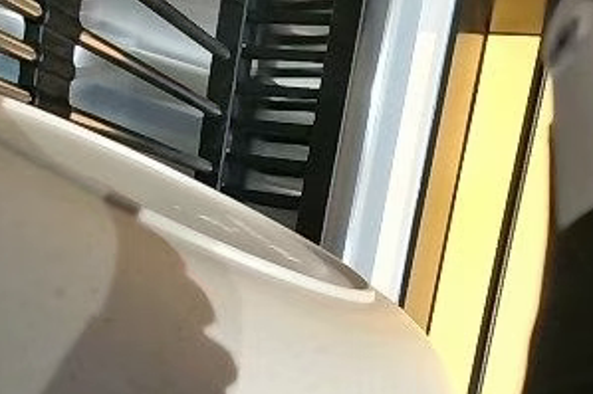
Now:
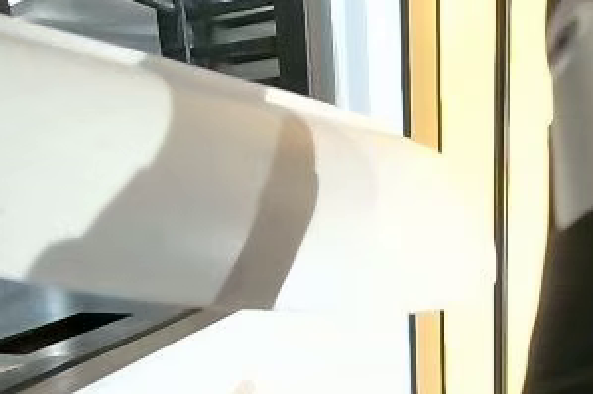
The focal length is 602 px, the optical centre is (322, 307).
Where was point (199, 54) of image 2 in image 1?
[233, 158]
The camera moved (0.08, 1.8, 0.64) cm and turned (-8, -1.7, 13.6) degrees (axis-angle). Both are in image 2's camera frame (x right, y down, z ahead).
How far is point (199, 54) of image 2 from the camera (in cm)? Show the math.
Match in image 1: (233, 158)
Lens distortion: small
Corrected for the turn = (233, 158) rotated by (8, 1.7, -13.6) degrees = (204, 91)
Shift in y = 91 - 54 = 37 px
Pixels from centre = 91 - 307 = -216 px
Depth = (focal length · move down - pixels from centre · move ahead) / shift = (602 · 1.8 - (-216) · 0.64) / 37 = (1083.6 - (-138.24)) / 37 = 1221.84 / 37 = 33.0 cm
